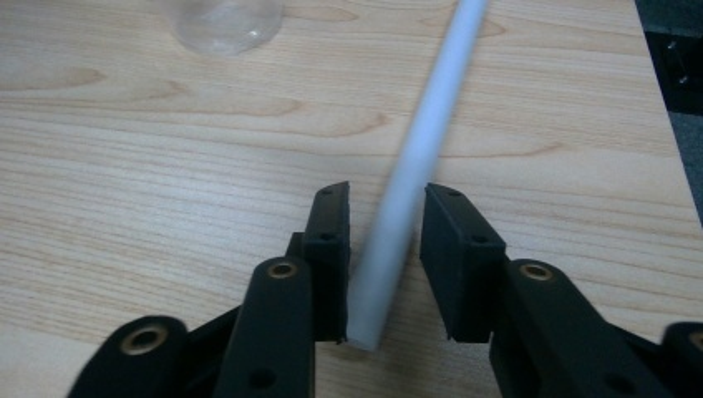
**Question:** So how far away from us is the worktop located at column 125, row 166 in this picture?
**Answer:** 12.6 cm.

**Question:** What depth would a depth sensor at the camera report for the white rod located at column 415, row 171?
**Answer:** 11.4 cm.

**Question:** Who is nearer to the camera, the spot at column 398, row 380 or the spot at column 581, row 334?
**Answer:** The spot at column 581, row 334.

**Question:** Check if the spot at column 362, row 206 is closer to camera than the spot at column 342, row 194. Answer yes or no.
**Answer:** No.

